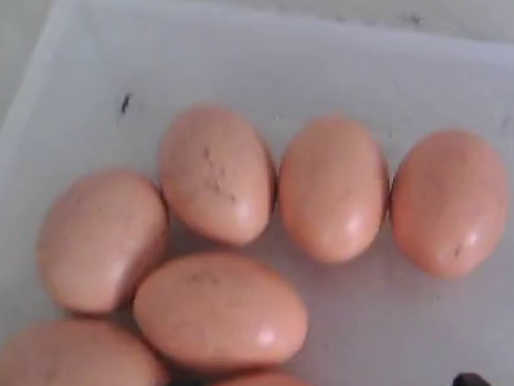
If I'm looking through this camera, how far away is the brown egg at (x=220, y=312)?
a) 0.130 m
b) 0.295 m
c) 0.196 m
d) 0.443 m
c)
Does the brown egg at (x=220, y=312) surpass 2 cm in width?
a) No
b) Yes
b)
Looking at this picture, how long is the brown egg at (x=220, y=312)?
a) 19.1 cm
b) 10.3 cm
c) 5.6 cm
c)
